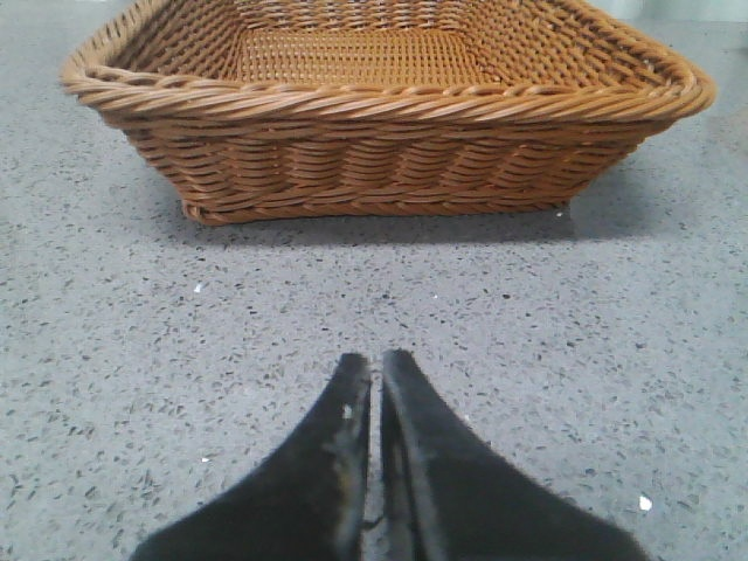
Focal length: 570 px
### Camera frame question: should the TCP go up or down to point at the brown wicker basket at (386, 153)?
up

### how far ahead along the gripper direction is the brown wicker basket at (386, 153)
117 millimetres

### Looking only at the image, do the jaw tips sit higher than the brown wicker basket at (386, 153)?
no

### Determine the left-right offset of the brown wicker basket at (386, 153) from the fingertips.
6 millimetres to the right

